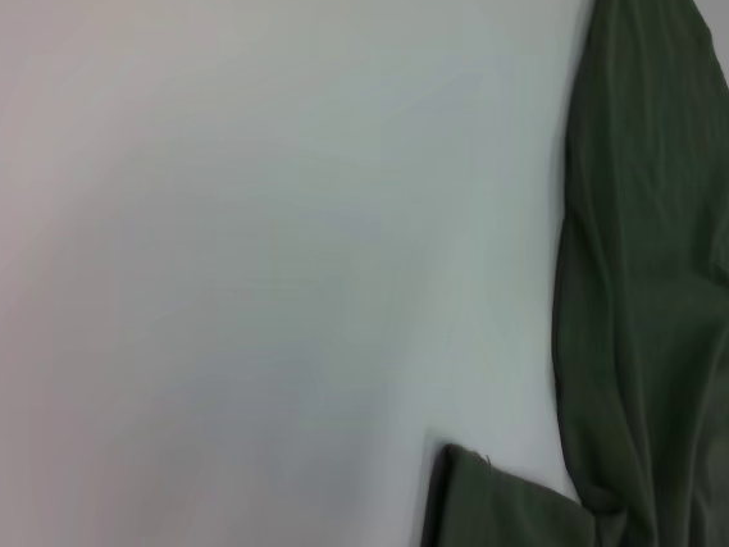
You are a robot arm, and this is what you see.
distance camera pixel (50, 76) Answer: 14.1 cm
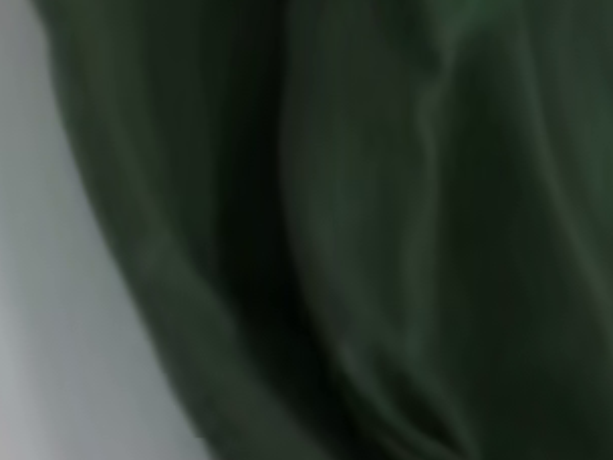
distance camera pixel (253, 122) Answer: 24.9 cm
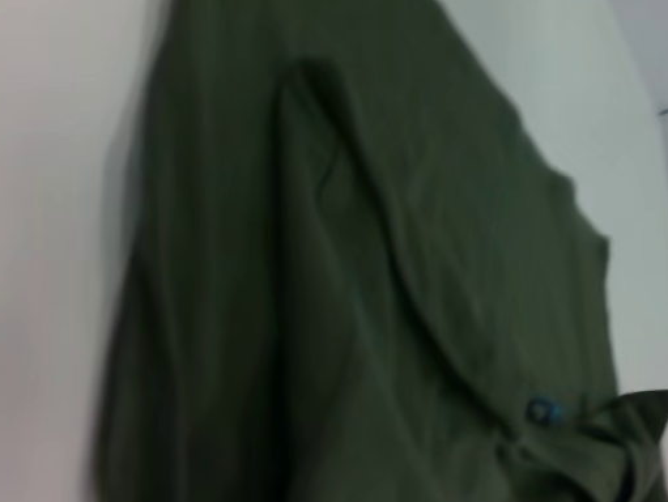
distance camera pixel (400, 395) Answer: 33.7 cm
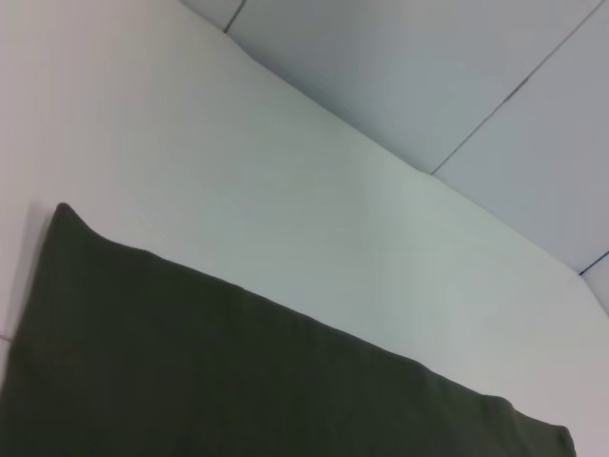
distance camera pixel (419, 67) Answer: 79.0 cm
